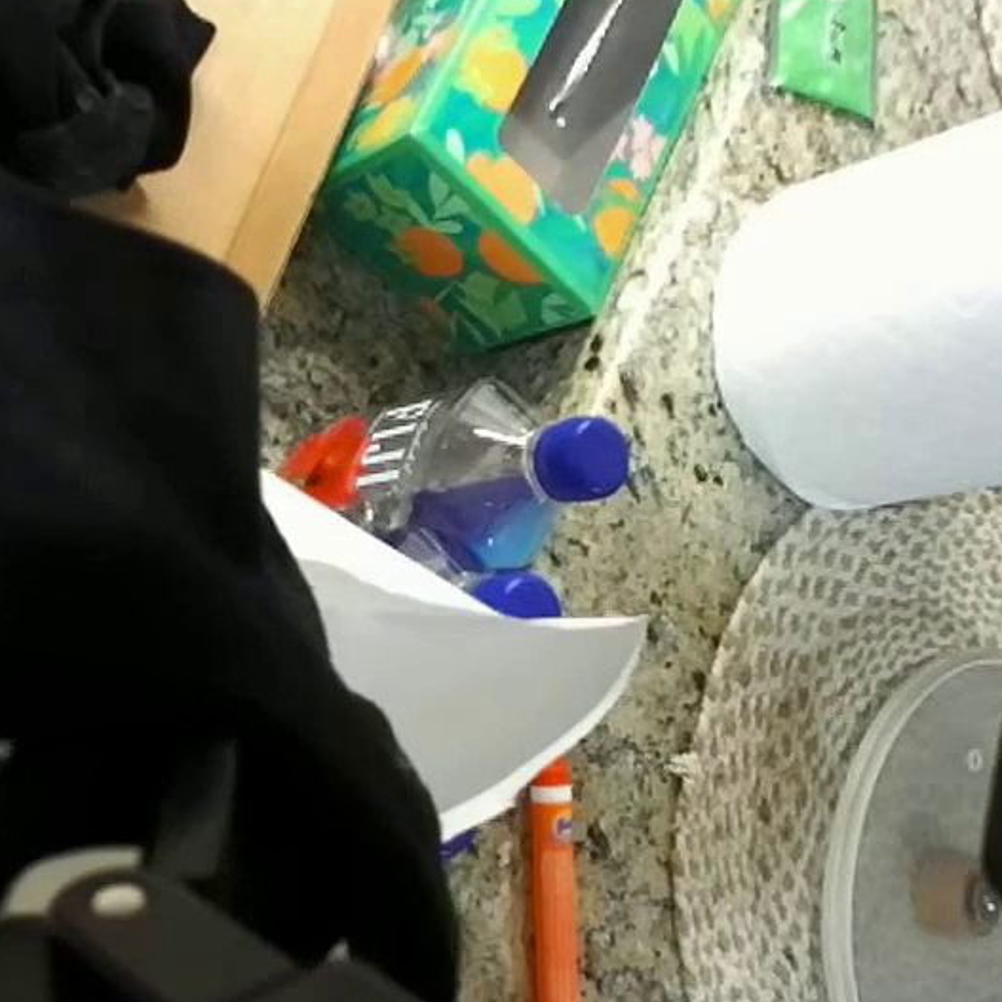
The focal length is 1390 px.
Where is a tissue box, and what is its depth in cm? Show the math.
Location: (550, 48)
Opposite edges: (380, 44), (659, 170)
Span in pixels = sqrt((659 - 380)^2 + (170 - 44)^2) = 306 px
True span ≈ 13.8 cm
Distance = focal length * true span / span in pixels = 1390 * 13.8 / 306 = 62.7 cm
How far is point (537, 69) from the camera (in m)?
0.598
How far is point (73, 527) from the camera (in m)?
0.140
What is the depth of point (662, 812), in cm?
59.7
